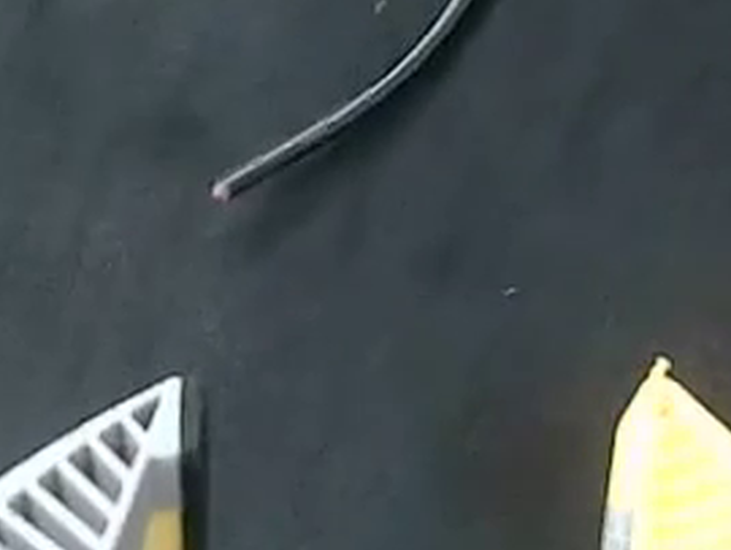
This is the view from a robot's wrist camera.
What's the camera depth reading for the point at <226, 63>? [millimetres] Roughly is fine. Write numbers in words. Two hundred three millimetres.
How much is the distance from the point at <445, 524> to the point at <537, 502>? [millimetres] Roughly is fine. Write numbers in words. Thirteen millimetres.
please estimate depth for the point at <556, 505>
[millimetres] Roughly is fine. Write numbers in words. One hundred eighty-one millimetres.
